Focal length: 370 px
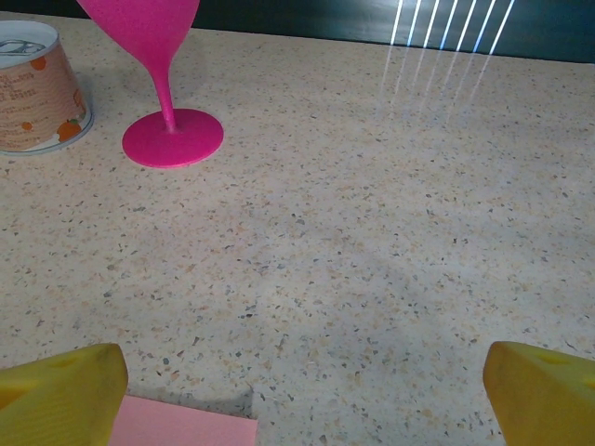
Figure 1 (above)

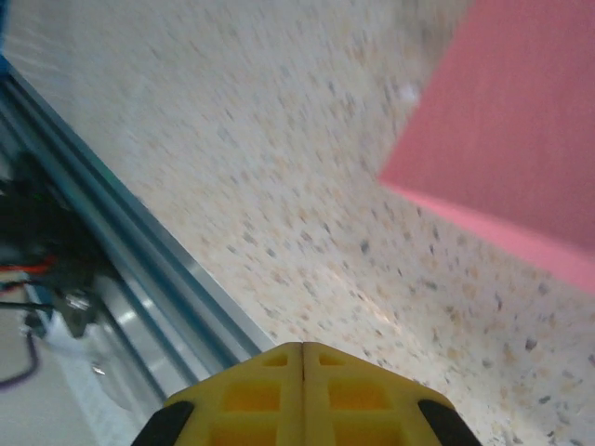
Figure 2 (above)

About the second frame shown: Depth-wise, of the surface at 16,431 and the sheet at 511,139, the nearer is the sheet at 511,139.
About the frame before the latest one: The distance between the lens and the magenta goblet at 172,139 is 268 millimeters.
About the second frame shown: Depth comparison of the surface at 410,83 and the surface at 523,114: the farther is the surface at 410,83.
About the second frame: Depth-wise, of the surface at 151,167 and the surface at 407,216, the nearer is the surface at 407,216.
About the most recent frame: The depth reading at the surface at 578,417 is 102 millimeters.
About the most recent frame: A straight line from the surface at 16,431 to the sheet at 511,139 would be 482 millimeters long.
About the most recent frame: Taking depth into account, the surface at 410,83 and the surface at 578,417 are 118 millimeters apart.
